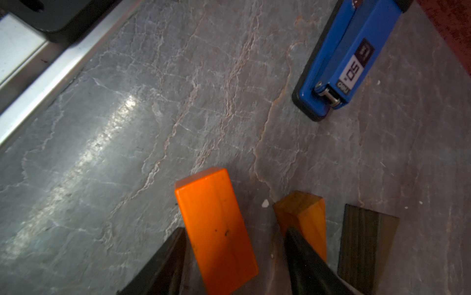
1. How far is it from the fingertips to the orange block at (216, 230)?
12 mm
